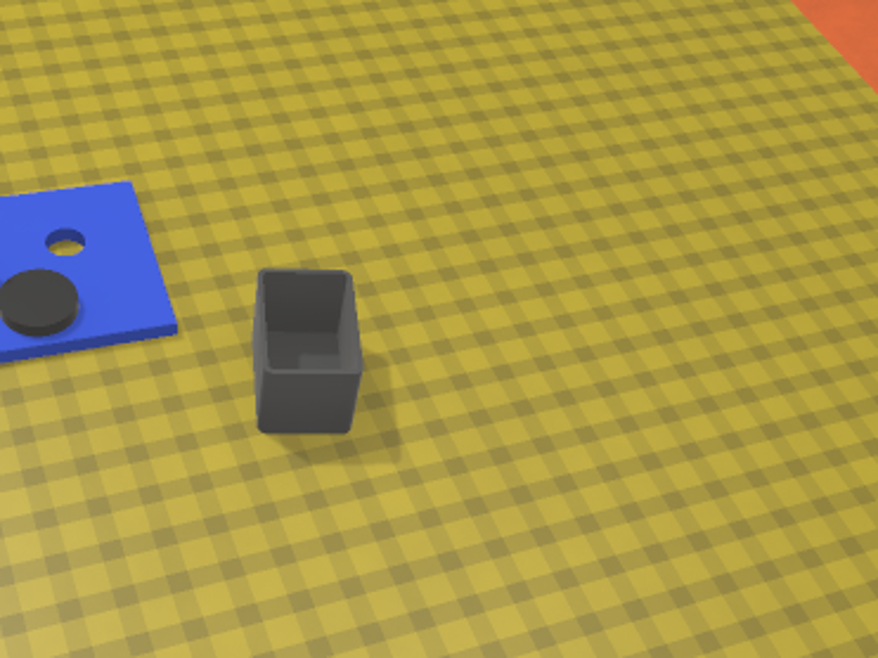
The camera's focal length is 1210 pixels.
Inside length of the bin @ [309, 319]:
6.4 centimeters
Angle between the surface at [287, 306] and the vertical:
0°
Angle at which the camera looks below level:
47°
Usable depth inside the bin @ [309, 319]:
4.6 centimeters
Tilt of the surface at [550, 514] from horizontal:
0°
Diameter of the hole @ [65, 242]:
2.2 centimeters
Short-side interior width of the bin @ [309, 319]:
4.4 centimeters
